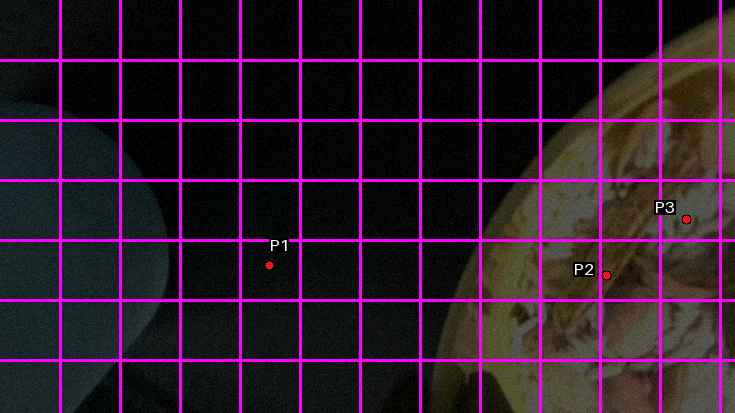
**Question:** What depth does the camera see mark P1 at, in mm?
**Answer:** 147

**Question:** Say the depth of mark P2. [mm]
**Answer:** 104

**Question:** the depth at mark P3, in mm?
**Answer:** 100

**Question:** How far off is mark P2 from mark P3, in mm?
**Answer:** 16

